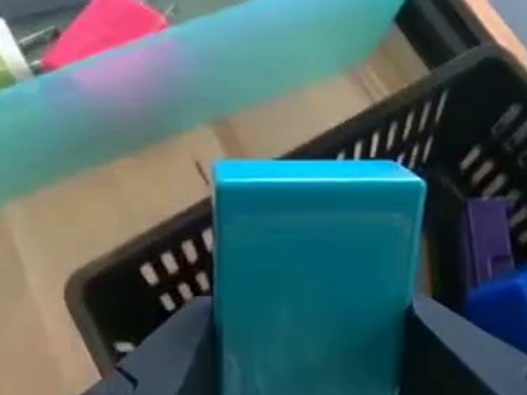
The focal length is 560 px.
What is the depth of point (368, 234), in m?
0.090
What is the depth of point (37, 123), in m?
0.178
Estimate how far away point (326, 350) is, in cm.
9.4
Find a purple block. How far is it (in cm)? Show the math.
Position in the image: (484, 227)
Opposite edges: (461, 246), (510, 241)
Size in the image = √((510 − 461)² + (246 − 241)²) = 49 px
True size ≈ 1.4 cm
Distance = focal length × true size / size in the image = 560 × 1.4 / 49 = 16.0 cm
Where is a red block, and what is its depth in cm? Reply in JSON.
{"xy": [118, 19], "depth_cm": 20.7}
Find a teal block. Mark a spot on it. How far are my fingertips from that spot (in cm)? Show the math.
Where the fingertips would meet: at (316, 317), depth ≈ 10.9 cm
Teal block: at (314, 219), depth ≈ 8.8 cm
Ahead = object depth − fingertip depth = 8.8 − 10.9 = -2.1 cm
Right of the fingertips ≈ -0.2 cm
Down from the fingertips ≈ -1.9 cm
Total distance = √(ahead² + right² + down²) = √((-2.1)² + (-0.2)² + (-1.9)²) = 2.8 cm
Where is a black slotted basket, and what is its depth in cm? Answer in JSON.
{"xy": [472, 125], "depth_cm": 19.2}
